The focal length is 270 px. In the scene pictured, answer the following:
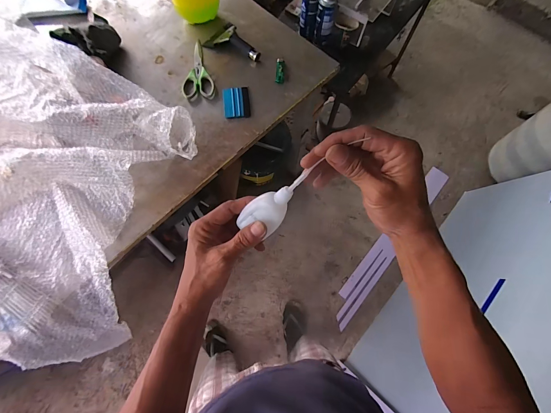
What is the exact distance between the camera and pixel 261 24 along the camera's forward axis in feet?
2.838

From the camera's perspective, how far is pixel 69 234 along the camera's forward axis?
648mm

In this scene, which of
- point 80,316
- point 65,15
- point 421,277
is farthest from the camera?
point 65,15

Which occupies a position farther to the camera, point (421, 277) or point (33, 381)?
point (33, 381)

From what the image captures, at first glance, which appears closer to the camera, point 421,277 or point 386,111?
point 421,277

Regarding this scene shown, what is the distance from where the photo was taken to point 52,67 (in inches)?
29.00

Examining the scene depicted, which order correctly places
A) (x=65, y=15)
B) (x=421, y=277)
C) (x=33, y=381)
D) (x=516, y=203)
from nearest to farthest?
(x=421, y=277), (x=65, y=15), (x=516, y=203), (x=33, y=381)

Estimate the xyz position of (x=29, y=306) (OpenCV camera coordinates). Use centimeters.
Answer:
(-53.4, 21.6, 59.5)

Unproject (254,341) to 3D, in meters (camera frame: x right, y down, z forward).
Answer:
(-0.098, 0.633, 1.289)

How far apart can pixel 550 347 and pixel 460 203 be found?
892 millimetres

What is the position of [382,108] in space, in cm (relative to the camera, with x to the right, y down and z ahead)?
(65.6, -59.9, 167.6)

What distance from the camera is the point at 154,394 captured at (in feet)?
0.988

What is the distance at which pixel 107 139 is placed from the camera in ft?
2.373

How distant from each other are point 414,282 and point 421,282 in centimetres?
1.1

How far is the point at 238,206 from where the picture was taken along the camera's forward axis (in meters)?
0.333

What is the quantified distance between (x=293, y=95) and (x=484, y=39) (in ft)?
6.089

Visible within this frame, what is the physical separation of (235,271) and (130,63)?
37.91 inches

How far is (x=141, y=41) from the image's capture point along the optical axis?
845mm

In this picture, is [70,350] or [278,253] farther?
[278,253]

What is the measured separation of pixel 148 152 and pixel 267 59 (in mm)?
449

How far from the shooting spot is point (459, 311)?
27.8 cm

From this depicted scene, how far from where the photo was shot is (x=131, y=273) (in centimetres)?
131.6

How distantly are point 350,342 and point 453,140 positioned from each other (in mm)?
1291
